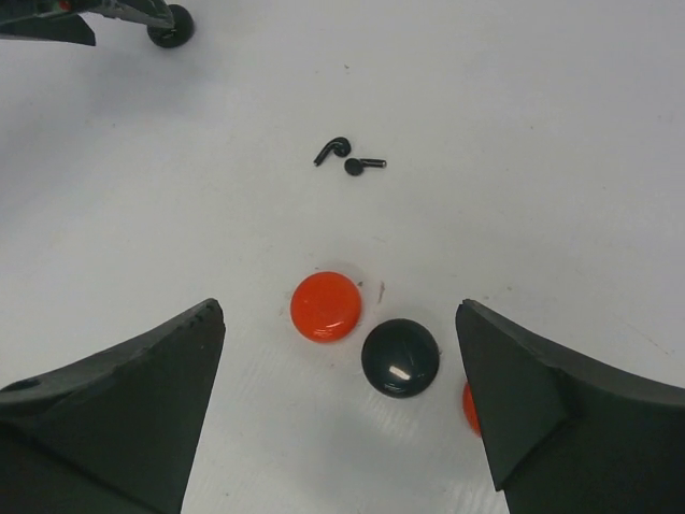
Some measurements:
Q: Which one is more in the foreground, pixel <169, 70> or pixel <111, 497>?
A: pixel <111, 497>
Q: Which one is more in the foreground, the red round disc near <326, 305> or pixel <82, 227>?
A: the red round disc near <326, 305>
Q: Which one is more in the foreground, the black domed disc near <400, 357> or pixel <581, 381>?
A: pixel <581, 381>
